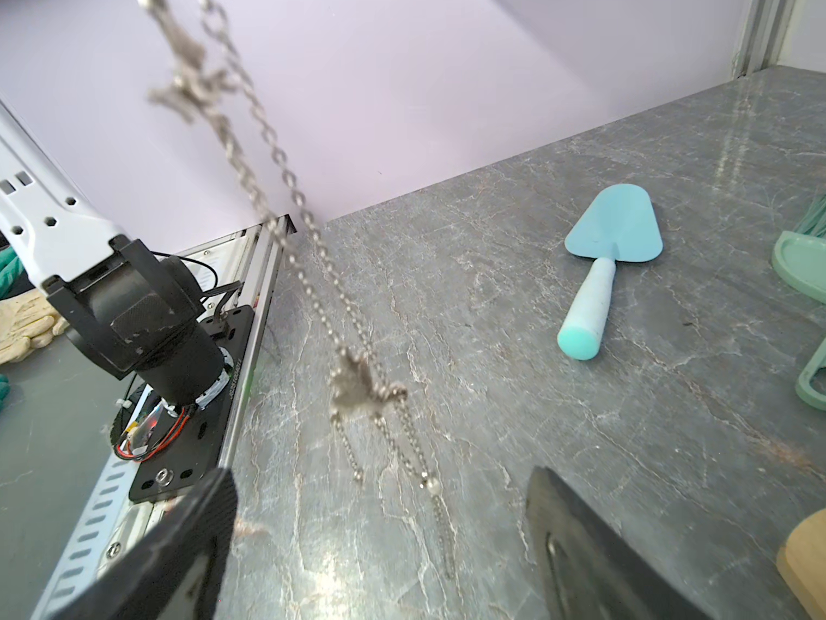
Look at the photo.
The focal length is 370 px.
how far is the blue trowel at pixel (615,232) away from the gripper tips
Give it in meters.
About 0.330 m
